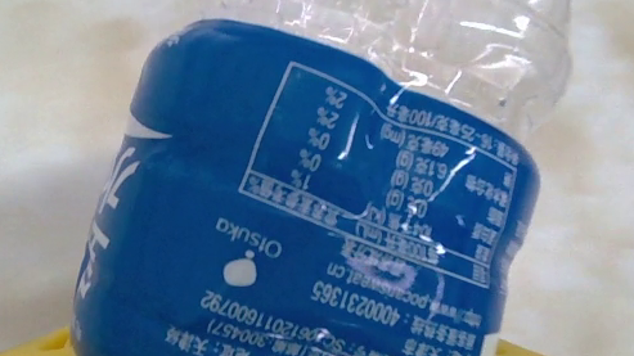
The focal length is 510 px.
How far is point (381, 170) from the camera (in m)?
0.064
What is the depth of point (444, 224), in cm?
6.4
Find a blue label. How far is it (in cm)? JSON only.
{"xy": [310, 225], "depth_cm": 6.3}
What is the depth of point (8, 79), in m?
0.160
